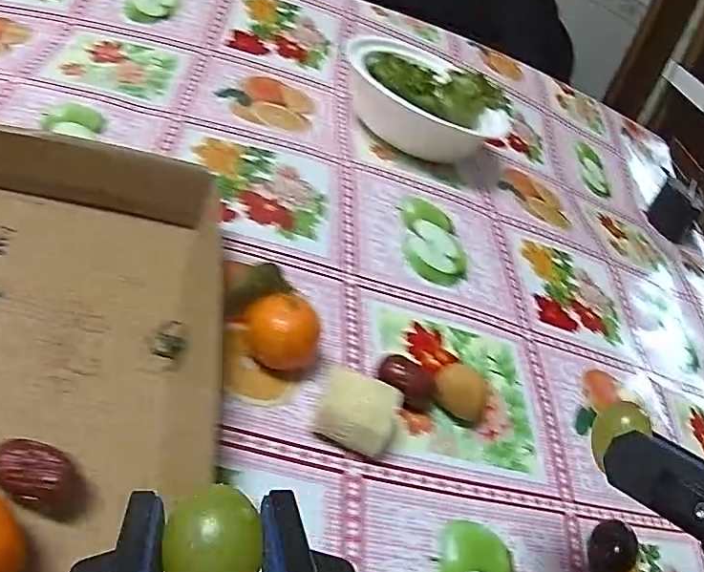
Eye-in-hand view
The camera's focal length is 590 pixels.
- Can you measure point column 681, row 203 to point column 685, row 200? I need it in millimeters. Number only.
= 7
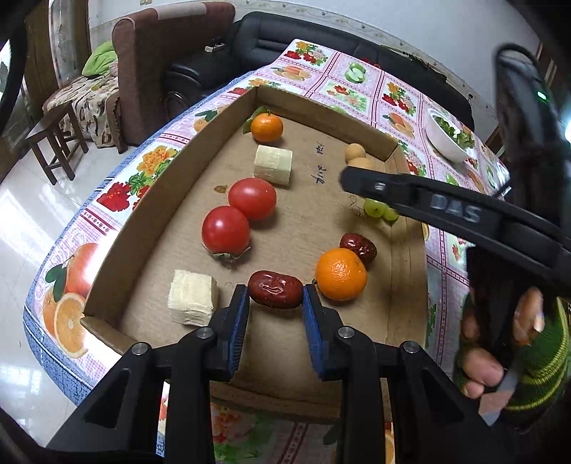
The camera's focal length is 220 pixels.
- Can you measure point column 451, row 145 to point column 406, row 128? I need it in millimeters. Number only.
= 103
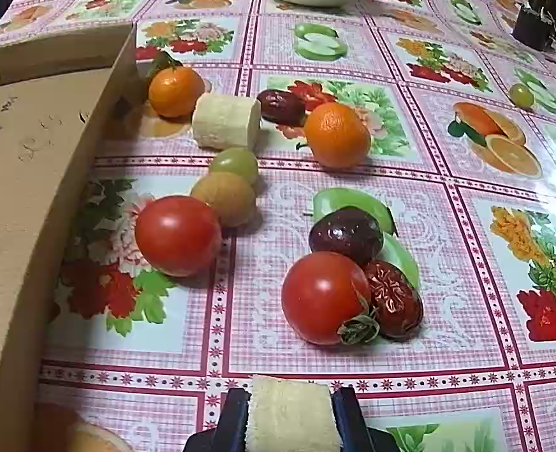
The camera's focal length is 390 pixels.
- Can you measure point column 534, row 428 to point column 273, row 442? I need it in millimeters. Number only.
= 111
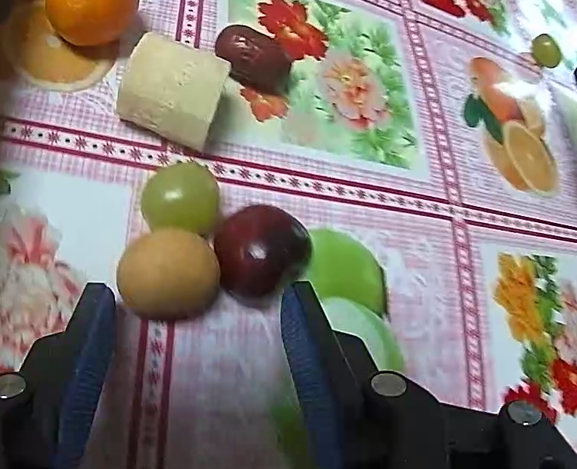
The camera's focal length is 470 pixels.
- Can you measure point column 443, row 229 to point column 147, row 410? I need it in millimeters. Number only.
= 135
